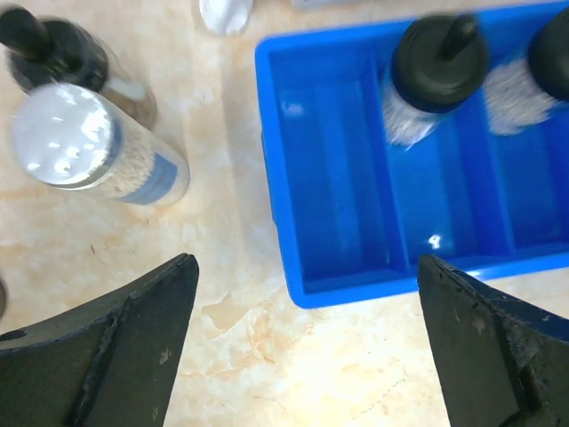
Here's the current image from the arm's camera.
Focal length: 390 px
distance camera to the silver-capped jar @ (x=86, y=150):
20.7 centimetres
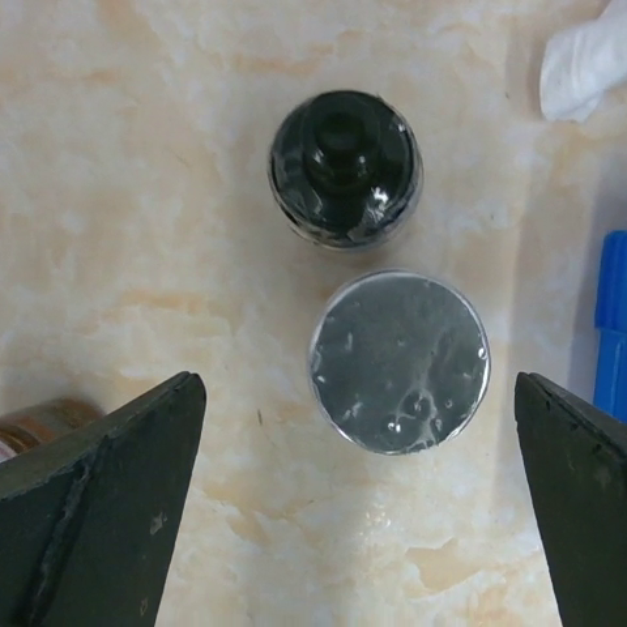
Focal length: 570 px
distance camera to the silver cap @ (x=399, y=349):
16.9 centimetres
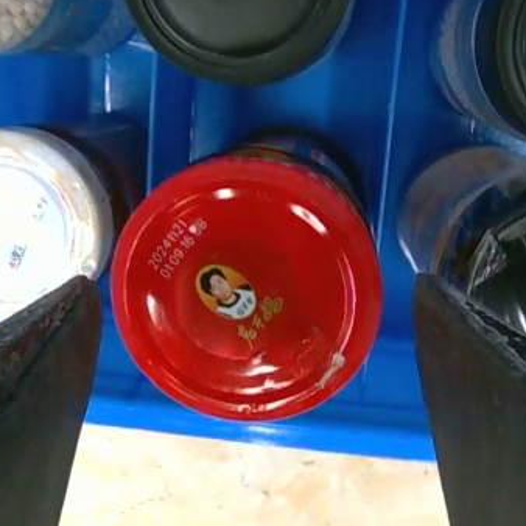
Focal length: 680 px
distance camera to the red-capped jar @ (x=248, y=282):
15.8 centimetres
